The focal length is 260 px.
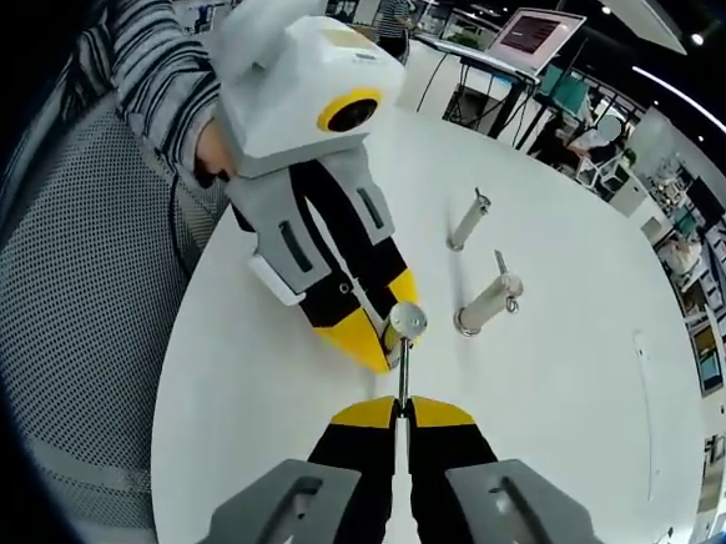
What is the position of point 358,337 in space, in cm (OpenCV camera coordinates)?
(-0.2, 3.3, 13.2)

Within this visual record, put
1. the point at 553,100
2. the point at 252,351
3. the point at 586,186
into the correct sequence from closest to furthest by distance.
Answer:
the point at 252,351 → the point at 553,100 → the point at 586,186

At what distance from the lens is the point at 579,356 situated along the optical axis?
0.20 metres

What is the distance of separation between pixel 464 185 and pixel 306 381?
0.30m

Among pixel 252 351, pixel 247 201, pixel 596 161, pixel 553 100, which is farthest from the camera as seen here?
pixel 596 161

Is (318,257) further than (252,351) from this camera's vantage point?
No

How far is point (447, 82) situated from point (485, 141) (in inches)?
57.83

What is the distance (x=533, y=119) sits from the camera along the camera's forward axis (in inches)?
53.97

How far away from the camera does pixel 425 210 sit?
27.4 cm

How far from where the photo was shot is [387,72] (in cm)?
7.8

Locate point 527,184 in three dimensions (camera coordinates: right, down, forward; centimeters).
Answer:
(28.6, -16.0, 38.4)

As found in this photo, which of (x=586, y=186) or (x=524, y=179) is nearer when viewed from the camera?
(x=524, y=179)

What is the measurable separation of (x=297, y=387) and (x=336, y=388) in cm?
2.5

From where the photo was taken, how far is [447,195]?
300 millimetres

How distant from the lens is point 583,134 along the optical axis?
1.43 meters

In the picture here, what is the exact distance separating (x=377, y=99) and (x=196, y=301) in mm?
179

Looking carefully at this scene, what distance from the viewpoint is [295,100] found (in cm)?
7.3

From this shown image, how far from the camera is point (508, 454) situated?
143mm

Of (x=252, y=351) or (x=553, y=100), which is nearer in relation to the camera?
(x=252, y=351)

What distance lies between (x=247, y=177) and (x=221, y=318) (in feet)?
0.36

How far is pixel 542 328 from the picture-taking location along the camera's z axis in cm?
21.5

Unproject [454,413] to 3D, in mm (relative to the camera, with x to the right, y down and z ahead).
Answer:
(34, 54, 86)

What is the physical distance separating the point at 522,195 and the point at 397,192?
22.9 centimetres
